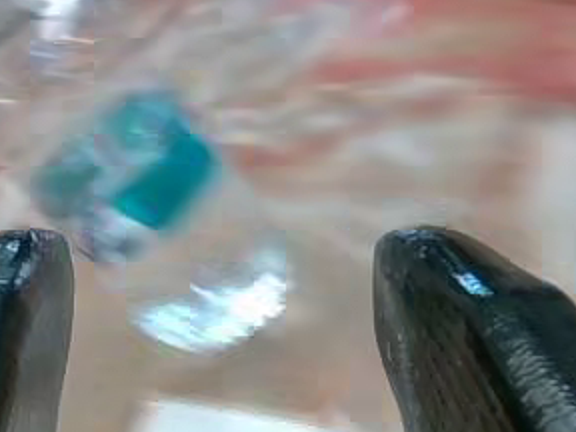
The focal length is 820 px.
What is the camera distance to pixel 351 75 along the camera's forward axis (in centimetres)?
33.1

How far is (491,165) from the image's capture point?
9.62 inches

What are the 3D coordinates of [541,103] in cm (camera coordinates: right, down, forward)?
(7.4, -3.4, 25.6)

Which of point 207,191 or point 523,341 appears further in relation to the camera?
point 207,191

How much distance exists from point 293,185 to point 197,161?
0.071m

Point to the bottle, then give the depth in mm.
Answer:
(121, 171), 205 mm

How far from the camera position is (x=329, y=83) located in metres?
0.335

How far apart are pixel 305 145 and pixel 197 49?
0.166 m

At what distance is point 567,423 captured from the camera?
6.5 cm

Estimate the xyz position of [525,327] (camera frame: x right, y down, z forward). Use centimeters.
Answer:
(2.0, 0.9, 7.4)

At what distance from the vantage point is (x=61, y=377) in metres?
0.097

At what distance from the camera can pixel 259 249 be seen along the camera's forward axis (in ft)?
0.795

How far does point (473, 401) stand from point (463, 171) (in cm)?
17.8

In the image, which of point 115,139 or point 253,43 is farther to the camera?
point 253,43

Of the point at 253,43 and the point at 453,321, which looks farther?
the point at 253,43

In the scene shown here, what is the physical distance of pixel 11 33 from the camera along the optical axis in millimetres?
190

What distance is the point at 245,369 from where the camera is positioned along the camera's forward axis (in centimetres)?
22.3

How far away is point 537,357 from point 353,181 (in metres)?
0.201
